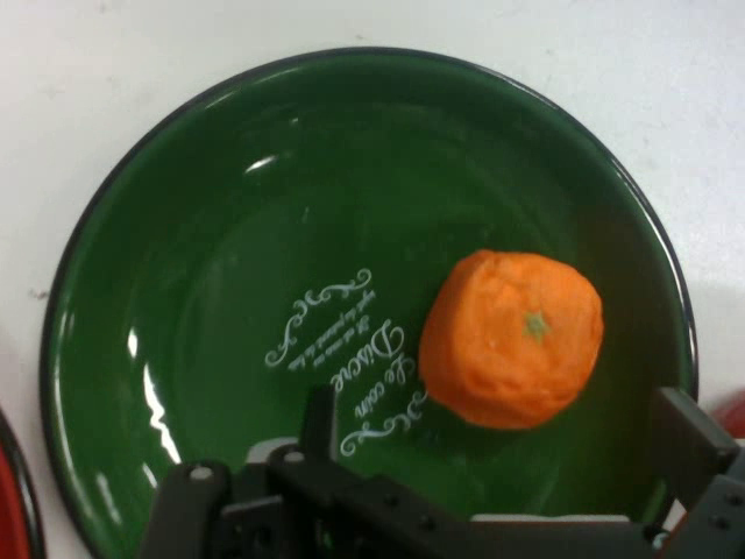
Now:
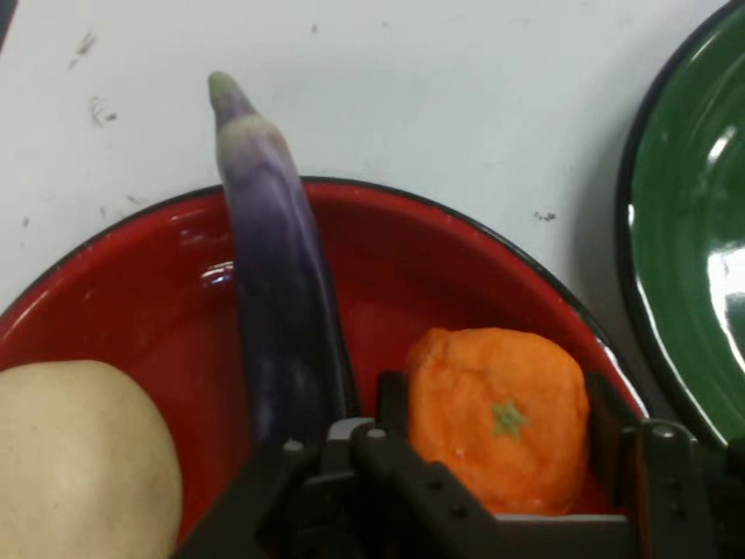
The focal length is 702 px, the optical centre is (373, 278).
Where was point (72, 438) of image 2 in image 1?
out of view
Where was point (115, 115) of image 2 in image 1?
out of view
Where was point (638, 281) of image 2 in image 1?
[55, 379]
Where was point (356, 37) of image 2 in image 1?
out of view
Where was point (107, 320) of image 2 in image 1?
out of view
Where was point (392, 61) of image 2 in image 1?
out of view
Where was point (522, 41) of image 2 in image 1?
[45, 114]
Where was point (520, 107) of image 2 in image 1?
[34, 183]
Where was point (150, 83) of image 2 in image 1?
out of view
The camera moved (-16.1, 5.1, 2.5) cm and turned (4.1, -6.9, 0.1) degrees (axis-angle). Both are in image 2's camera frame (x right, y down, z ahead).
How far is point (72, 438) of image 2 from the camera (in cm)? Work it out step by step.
In image 1: out of view, so can't triangulate
Depth ≈ 20.4 cm
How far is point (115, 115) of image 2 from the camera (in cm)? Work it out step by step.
In image 1: out of view, so can't triangulate
Depth ≈ 30.7 cm
